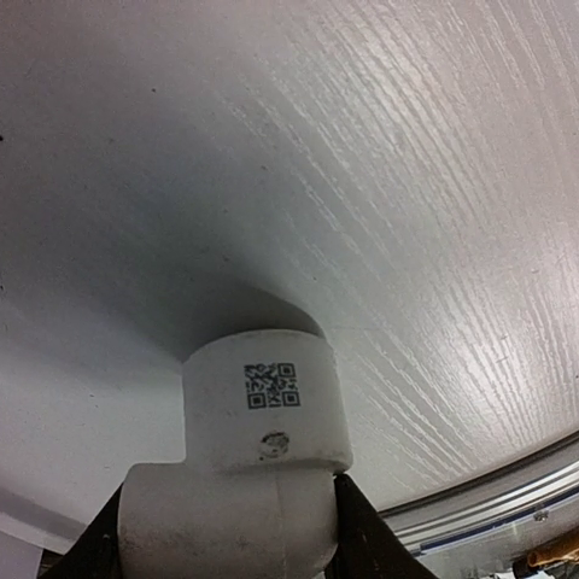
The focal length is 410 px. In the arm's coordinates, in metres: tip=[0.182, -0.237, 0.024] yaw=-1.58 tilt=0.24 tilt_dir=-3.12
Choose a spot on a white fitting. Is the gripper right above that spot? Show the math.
White fitting: pixel (246, 509)
Going straight down, the gripper lands at: (243, 393)
Offset right in the image ~ 0.000 m
Offset up in the image ~ 0.024 m, after correcting for the viewing angle (in raw pixels, the point is below the landing spot)
Image right, in the arm's axes = (cos(yaw), sin(yaw)) = (cos(-1.58), sin(-1.58)) = (-0.009, -1.000)
Image up, in the arm's axes = (-sin(yaw), cos(yaw)) = (1.000, -0.009)
Move = offset right * image right + offset up * image up = 0.000 * (-0.009, -1.000) + 0.024 * (1.000, -0.009) = (0.024, 0.000) m
New position = tip + move = (0.182, -0.237) + (0.024, 0.000) = (0.206, -0.237) m
Distance to move = sqrt(0.024**2 + 0.000**2) = 0.024 m
Lined up (within 0.02 m)? 0.024 >= 0.02, so no
